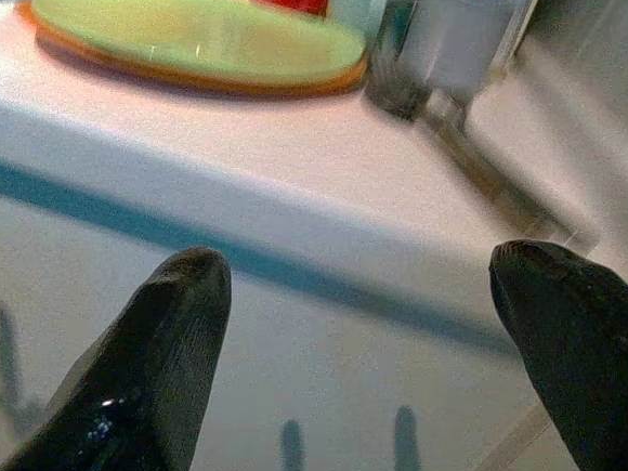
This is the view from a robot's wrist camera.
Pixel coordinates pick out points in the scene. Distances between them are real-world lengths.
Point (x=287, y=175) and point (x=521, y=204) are 4.4 inches apart.
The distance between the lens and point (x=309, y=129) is 9.4 inches.
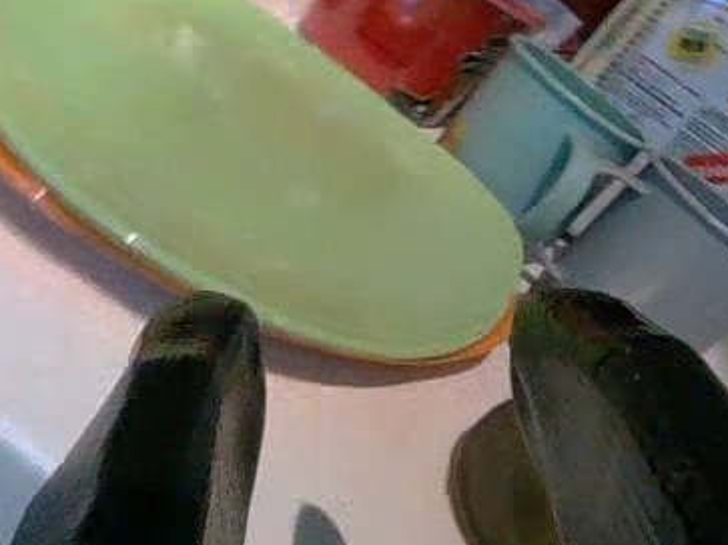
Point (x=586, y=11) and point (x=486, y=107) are 6.1 inches apart.
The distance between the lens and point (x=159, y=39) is 11.9 inches.
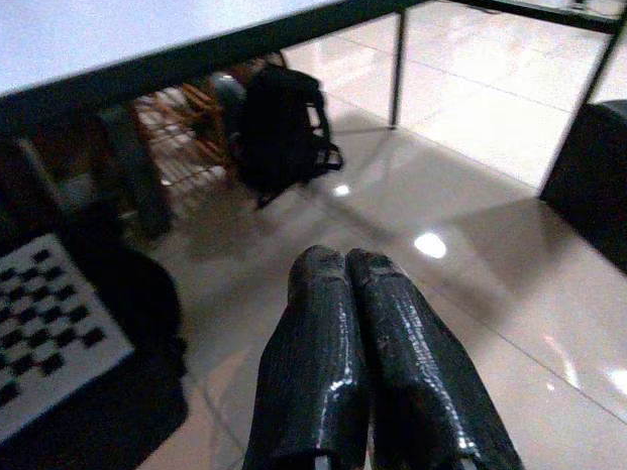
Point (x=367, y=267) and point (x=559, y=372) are 35.3 inches apart.
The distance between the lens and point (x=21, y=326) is 25.4 inches.
